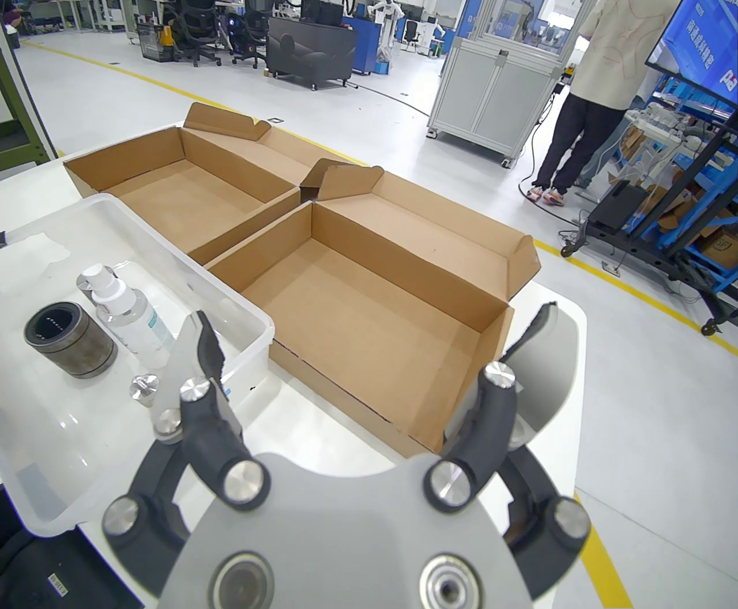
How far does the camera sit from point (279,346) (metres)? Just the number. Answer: 0.279
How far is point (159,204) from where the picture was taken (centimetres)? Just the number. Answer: 46.2
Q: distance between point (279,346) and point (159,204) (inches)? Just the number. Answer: 15.0
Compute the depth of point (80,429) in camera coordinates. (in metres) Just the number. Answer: 0.246
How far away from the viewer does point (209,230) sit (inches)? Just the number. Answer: 17.3
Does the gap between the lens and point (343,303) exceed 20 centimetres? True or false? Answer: true
